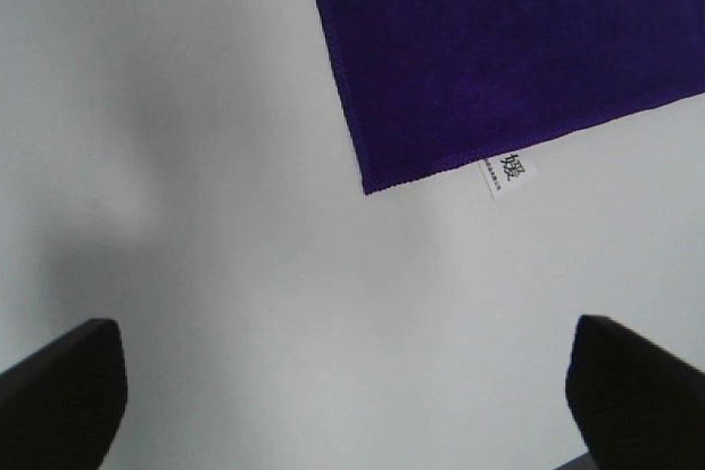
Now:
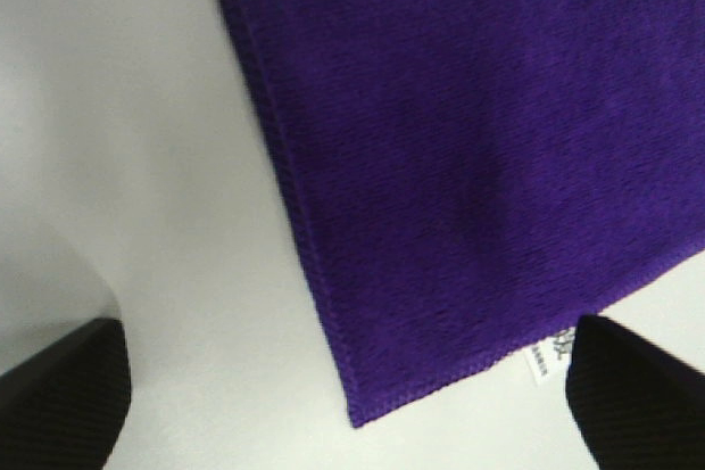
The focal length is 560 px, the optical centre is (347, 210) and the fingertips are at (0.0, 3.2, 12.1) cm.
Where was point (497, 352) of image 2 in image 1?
[460, 157]
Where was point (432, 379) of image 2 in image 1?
[418, 169]
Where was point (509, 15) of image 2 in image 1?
out of view
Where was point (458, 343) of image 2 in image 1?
[435, 146]
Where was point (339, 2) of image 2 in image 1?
out of view
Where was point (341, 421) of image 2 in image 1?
[358, 188]
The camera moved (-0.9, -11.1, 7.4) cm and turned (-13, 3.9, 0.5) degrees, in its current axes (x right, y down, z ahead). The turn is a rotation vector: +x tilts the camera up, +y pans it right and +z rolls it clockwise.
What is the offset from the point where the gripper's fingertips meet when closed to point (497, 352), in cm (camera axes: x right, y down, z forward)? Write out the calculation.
Same point in image 1: (460, 157)
Lens distortion: small
With the camera's turn undone = (460, 157) rotated by (13, -3.9, -0.5) degrees = (424, 24)
Parallax in y = 24 − 352 = -328 px
Pixels from centre = 24 − 210 = -186 px
Depth = (focal length × move down − pixels from centre × move ahead) / parallax = (560 × (-11.1) − (-186) × 7.4) / (-328) = (-6216 − (-1376.4)) / (-328) = -4839.6 / (-328) = 14.8 cm
Right of the camera = (x − centre x) × depth / focal length = (497 − 347) × 14.8 / 560 = 4.0 cm
Down from the camera = (y − centre y) × depth / focal length = (352 − 210) × 14.8 / 560 = 3.8 cm
Offset = (right, down, depth) − fingertips = (4.0, 3.8, 14.8) − (0.0, 3.2, 12.1) = (4.0, 0.6, 2.7) cm
Between the fingers? no
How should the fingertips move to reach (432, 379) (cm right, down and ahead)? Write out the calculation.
Same point in image 1: (418, 169)
Lens distortion: small
With the camera's turn undone = (418, 169) rotated by (13, -3.9, -0.5) degrees = (381, 37)
Parallax in y = 37 − 379 = -342 px
Pixels from centre = 37 − 210 = -173 px
Depth = (focal length × move down − pixels from centre × move ahead) / parallax = (560 × (-11.1) − (-173) × 7.4) / (-342) = (-6216 − (-1280.2)) / (-342) = -4935.8 / (-342) = 14.4 cm
Right of the camera = (x − centre x) × depth / focal length = (432 − 347) × 14.4 / 560 = 2.2 cm
Down from the camera = (y − centre y) × depth / focal length = (379 − 210) × 14.4 / 560 = 4.3 cm
Offset = (right, down, depth) − fingertips = (2.2, 4.3, 14.4) − (0.0, 3.2, 12.1) = (2.2, 1.1, 2.3) cm
Between the fingers? no
